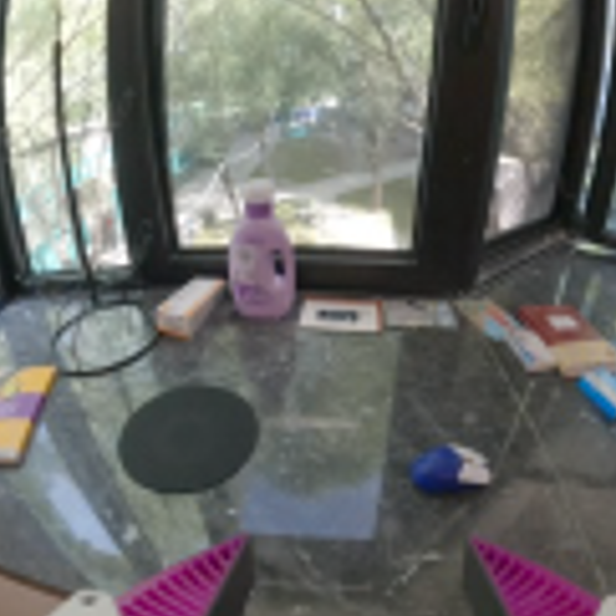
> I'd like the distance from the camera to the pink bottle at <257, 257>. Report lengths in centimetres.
Close to 83.4 centimetres.
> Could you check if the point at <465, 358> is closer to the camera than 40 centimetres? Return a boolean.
false
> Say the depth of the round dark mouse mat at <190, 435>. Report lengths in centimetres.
The round dark mouse mat at <190, 435> sits about 62.8 centimetres away.
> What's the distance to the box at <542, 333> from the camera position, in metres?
Maybe 0.803 metres.
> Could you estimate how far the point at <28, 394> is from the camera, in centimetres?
I'd estimate 68.8 centimetres.
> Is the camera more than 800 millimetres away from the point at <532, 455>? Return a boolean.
false
